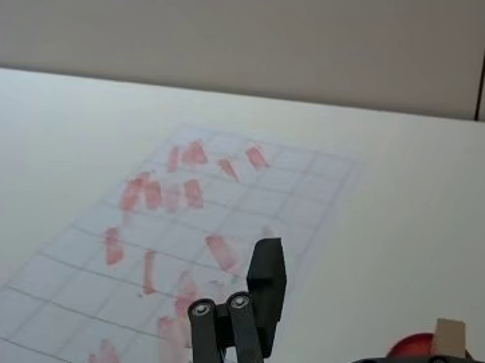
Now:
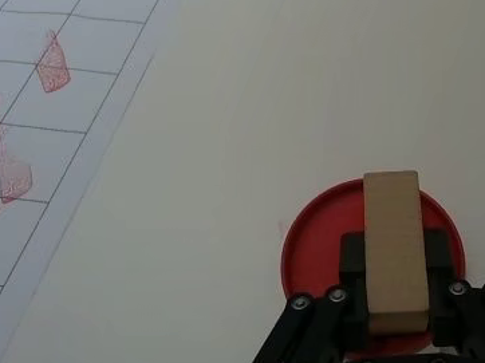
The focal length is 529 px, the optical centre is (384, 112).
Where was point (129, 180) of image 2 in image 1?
[304, 320]
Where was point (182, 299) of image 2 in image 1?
out of view
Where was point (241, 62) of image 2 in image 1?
[371, 260]
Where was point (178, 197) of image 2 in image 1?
[331, 335]
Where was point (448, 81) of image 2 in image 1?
out of view
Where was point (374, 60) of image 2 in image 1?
[449, 271]
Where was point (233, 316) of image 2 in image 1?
out of view
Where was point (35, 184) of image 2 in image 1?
hidden
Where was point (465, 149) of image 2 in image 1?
out of view
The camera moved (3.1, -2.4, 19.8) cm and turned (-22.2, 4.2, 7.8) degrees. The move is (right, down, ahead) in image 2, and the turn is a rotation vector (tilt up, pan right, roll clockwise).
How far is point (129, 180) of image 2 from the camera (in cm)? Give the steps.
Same point in image 1: (304, 320)
Lens distortion: small
Without the rotation = (304, 320) rotated by (22.2, -4.2, -7.8) degrees = (285, 118)
Disparity in x = 285 - 129 = 156 px
Pixels from centre = 285 - 384 = -99 px
Depth = (focal length * move right - pixels from centre * move ahead) / disparity = (529 * 3.1 - (-99) * 19.8) / 156 = (1639.9 - (-1960.2)) / 156 = 3600.1 / 156 = 23.1 cm
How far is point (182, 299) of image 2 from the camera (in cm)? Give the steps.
Same point in image 1: out of view, so can't triangulate
Depth: about 20.8 cm
